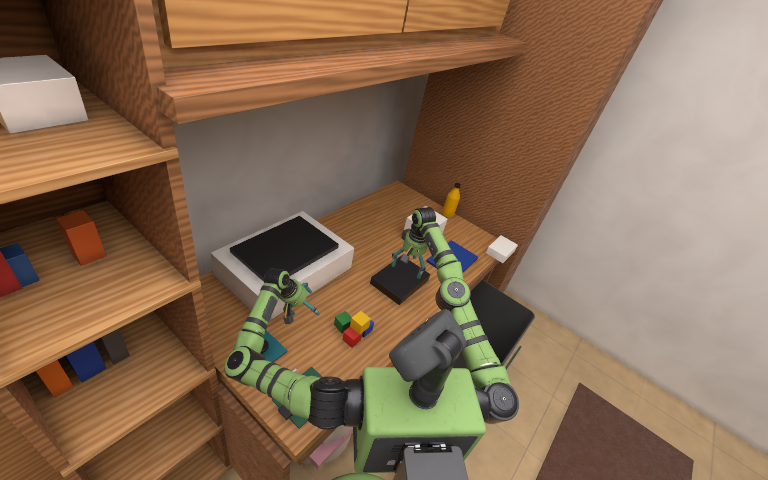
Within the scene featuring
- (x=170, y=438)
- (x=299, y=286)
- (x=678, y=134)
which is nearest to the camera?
(x=299, y=286)

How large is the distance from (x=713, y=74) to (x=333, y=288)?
2.100m

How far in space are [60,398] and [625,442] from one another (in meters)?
2.753

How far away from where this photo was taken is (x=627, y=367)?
2.755 meters

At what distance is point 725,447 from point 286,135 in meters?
3.233

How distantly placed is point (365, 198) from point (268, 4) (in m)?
1.547

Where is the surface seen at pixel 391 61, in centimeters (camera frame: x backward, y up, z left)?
(-112.1, 51.9, -2.2)

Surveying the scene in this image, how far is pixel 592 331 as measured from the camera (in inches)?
111.21

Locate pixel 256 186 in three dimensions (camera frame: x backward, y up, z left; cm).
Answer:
(-202.5, 28.1, 67.0)

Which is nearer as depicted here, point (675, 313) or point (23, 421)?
point (23, 421)

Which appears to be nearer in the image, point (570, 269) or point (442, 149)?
point (442, 149)

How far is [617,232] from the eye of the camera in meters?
2.441

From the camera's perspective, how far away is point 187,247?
37.50 inches

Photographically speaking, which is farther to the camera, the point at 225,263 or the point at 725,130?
the point at 725,130

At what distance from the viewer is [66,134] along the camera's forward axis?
0.756m

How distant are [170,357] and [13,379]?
543 millimetres

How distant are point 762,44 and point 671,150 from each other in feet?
1.812

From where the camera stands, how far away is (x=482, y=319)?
241.3cm

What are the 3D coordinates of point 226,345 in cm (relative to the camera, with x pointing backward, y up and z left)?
(-143.7, -39.3, 58.7)

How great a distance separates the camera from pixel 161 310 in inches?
53.13

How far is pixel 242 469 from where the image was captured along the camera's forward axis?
1670mm

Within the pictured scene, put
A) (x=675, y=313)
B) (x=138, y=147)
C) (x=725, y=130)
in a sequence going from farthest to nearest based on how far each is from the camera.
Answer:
1. (x=675, y=313)
2. (x=725, y=130)
3. (x=138, y=147)

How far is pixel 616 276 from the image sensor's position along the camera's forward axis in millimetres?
2555
